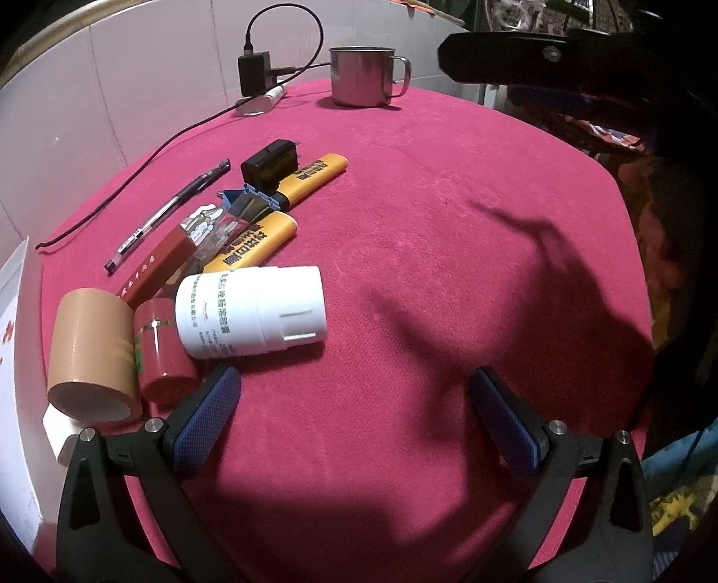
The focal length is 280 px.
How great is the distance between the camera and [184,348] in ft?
0.317

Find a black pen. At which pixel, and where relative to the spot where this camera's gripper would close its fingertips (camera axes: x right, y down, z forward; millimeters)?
(171,209), offset (-148, -103, 49)

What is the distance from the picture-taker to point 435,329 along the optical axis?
126 mm

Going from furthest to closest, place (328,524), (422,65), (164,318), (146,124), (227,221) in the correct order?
(422,65), (146,124), (227,221), (164,318), (328,524)

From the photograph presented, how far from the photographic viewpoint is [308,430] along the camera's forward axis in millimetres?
100

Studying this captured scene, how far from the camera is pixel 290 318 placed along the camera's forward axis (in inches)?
3.90

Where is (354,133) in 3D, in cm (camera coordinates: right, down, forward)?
(0.0, -16.9, 25.8)

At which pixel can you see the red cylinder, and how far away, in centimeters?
[164,354], 8.9 centimeters

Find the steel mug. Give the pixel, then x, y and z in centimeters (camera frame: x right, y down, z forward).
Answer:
(366, 76), at (1.5, -28.2, 27.8)

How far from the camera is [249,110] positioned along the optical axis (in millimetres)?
312

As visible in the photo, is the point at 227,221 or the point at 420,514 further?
the point at 227,221

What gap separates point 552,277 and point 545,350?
0.184 feet

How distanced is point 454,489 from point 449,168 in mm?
232

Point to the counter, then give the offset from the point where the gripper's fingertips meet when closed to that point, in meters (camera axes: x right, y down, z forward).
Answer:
(449, 251), offset (0.056, -0.059, 0.025)

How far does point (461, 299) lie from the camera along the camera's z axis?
136 millimetres

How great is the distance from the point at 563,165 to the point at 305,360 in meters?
0.363

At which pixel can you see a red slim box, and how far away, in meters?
[155, 269], 0.112 meters

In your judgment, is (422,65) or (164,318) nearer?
(164,318)

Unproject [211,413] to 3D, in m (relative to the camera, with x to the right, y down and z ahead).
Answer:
(-0.050, 0.042, 0.081)

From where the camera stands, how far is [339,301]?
136 millimetres

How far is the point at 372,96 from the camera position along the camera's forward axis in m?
0.303

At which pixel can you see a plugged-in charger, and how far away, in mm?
(254,72), 267 mm

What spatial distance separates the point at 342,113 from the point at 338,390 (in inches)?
13.15
